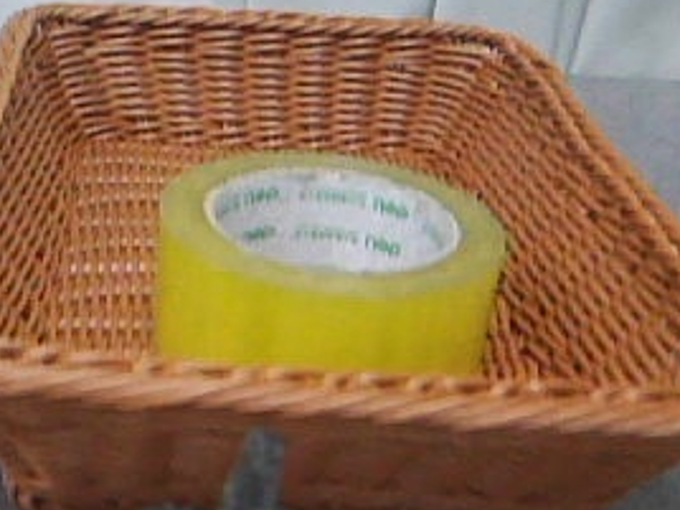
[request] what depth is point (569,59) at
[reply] Approximately 0.817 m
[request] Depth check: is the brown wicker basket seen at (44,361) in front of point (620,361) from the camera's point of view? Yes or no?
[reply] Yes
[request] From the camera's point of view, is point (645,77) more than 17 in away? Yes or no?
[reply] Yes
